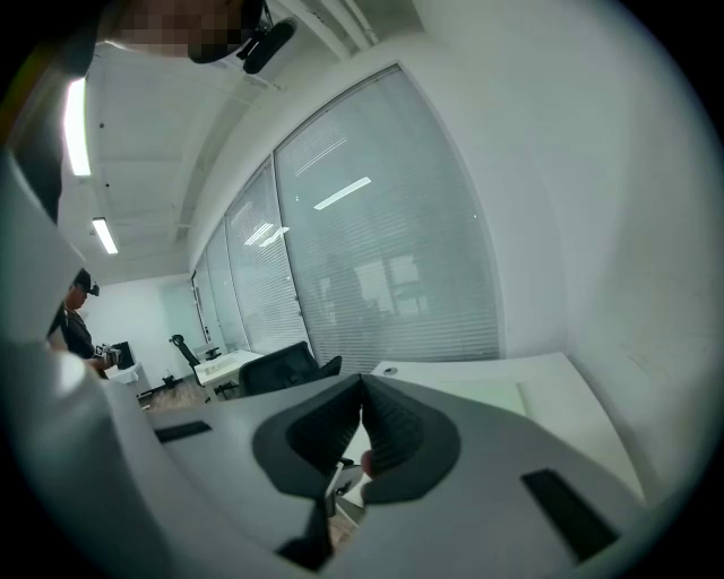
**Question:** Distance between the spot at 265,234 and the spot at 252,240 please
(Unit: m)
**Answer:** 0.213 m.

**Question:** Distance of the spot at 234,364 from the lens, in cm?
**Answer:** 119.9 cm.

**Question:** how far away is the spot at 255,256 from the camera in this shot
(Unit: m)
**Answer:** 1.266 m.

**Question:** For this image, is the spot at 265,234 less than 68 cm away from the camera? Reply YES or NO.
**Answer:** NO.

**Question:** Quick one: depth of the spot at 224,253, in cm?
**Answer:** 161.4 cm.

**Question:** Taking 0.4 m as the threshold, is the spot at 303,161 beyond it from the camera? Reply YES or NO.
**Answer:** YES.

